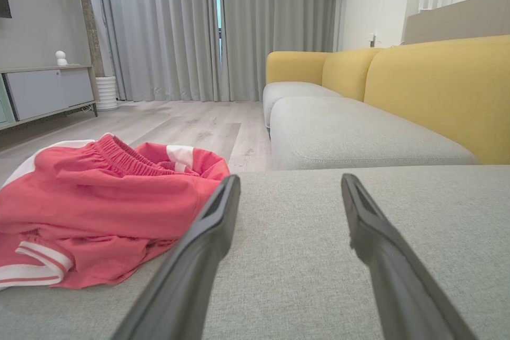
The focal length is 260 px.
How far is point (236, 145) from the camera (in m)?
1.834
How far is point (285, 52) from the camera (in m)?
2.829
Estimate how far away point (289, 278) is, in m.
0.237
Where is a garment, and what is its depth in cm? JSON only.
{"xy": [83, 208], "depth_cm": 21.6}
